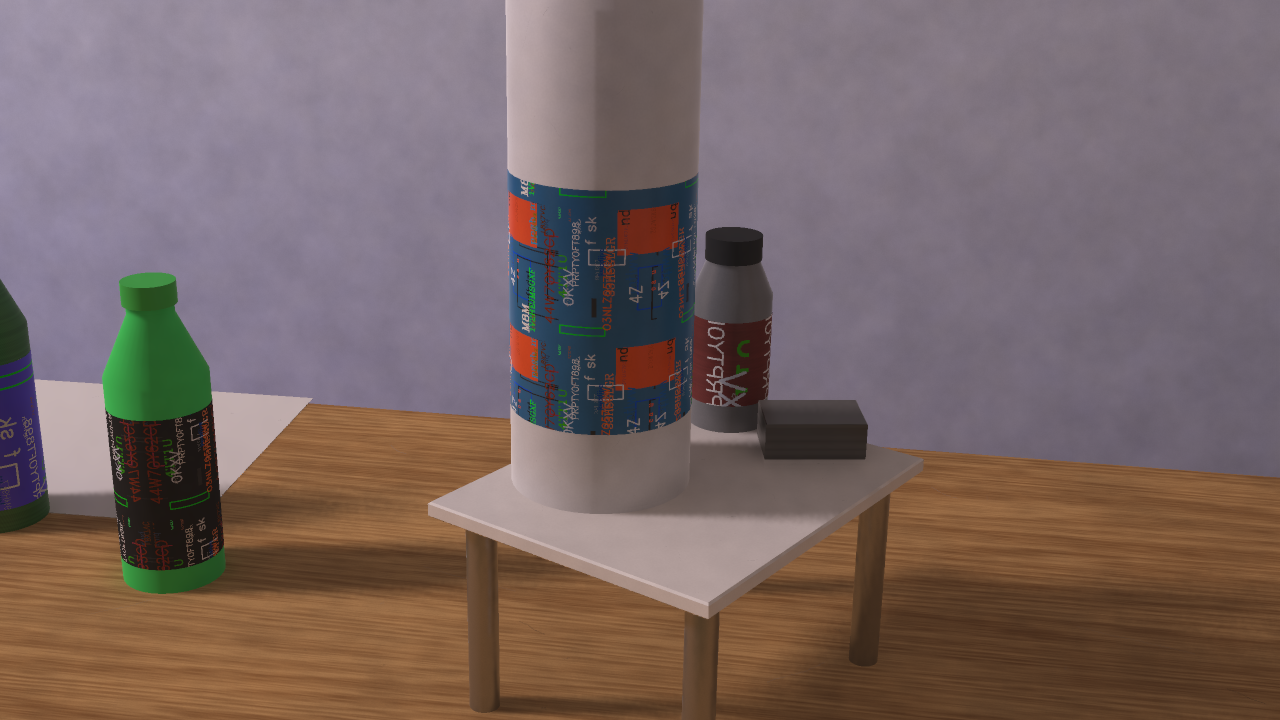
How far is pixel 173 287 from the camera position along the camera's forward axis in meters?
0.85

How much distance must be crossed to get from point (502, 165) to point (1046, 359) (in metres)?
0.53

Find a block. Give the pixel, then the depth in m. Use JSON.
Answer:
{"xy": [811, 430], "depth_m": 0.786}

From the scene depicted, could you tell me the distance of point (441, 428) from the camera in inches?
44.22

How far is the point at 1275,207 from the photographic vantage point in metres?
1.33

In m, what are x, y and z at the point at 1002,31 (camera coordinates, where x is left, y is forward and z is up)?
(-0.307, 1.314, 0.278)

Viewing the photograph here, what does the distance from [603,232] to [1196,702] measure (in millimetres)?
396

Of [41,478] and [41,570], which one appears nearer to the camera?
[41,570]

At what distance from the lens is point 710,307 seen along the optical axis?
31.64 inches

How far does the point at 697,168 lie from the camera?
2.324ft

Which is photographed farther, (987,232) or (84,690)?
(987,232)

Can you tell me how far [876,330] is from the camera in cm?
141.9

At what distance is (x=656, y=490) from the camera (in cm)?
73.3

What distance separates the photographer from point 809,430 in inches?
30.93

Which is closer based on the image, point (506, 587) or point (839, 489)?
point (839, 489)

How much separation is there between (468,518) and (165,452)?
0.744 ft

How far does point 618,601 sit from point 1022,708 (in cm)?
23.2

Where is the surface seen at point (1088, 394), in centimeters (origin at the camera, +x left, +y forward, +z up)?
(-40.7, 140.7, -3.1)
